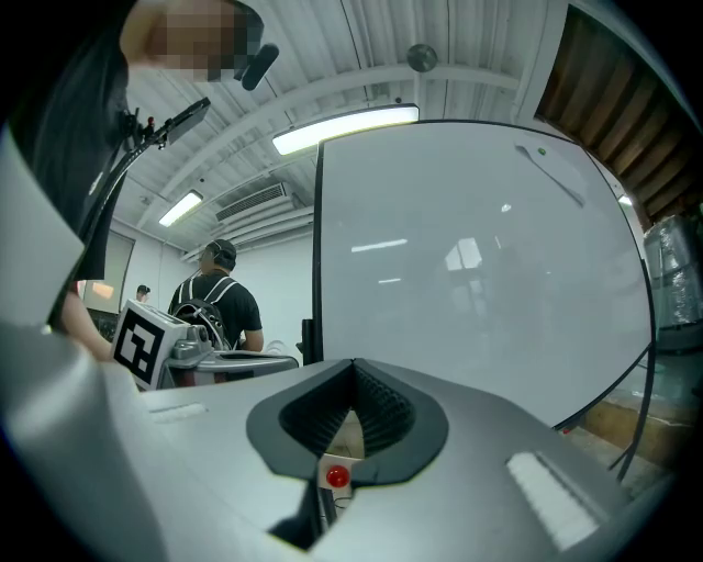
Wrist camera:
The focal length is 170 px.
camera proximity pixel 369,155 vs pixel 416,282 = pixel 416,282
depth of the board at 483,251 (meters) = 0.280
pixel 358,261-pixel 278,139 closer to camera = pixel 358,261
more distant of pixel 274,287 / pixel 424,223 = pixel 274,287
real distance pixel 369,155 to pixel 308,272 (meters) = 2.246
pixel 308,272 z-depth (meters) = 2.504
measured distance the board at 483,251 to pixel 416,282 (meters) = 0.156
